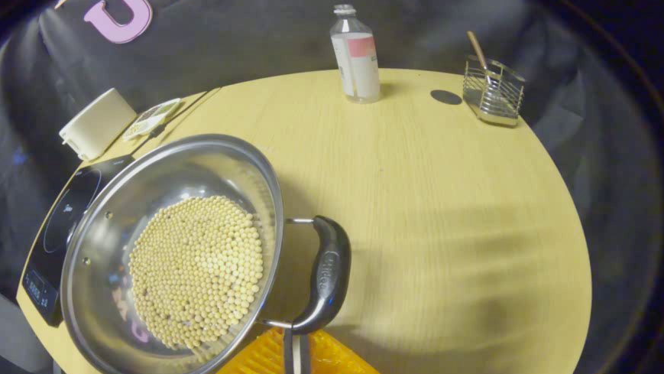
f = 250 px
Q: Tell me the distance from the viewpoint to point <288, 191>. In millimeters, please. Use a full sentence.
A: Seen from the camera, point <288, 191> lies at a depth of 281 mm.
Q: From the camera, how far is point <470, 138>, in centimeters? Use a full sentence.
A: In this image, the depth of point <470, 138> is roughly 31.8 cm.
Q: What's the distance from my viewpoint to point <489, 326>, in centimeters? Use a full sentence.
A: The distance from the camera to point <489, 326> is 15.3 cm.
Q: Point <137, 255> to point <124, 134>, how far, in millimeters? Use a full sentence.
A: The straight-line distance between point <137, 255> and point <124, 134> is 479 mm.
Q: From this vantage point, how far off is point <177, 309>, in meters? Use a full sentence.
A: The estimated depth of point <177, 309> from the camera is 0.177 m.
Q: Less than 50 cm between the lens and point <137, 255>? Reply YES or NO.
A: YES
